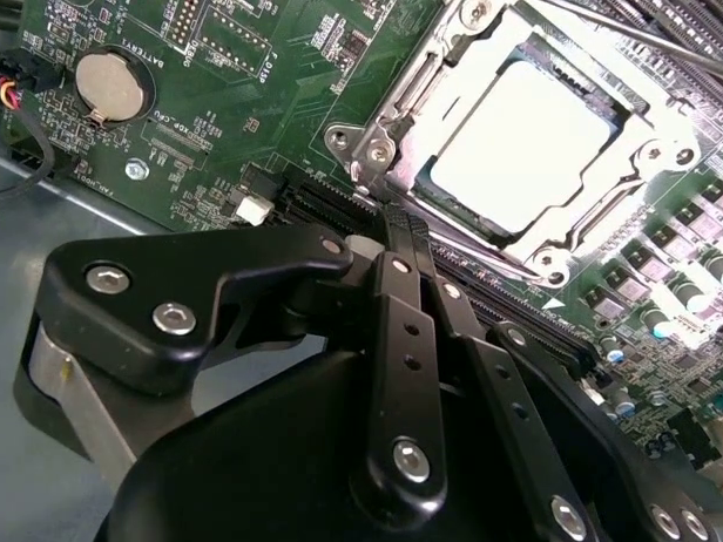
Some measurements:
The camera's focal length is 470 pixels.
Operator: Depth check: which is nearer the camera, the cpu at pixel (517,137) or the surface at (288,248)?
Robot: The surface at (288,248)
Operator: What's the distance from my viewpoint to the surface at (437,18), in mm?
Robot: 126 mm
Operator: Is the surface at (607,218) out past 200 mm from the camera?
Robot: No
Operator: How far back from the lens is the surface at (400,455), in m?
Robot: 0.063 m
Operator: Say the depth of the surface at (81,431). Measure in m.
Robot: 0.071 m
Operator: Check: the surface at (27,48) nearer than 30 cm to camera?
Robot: Yes
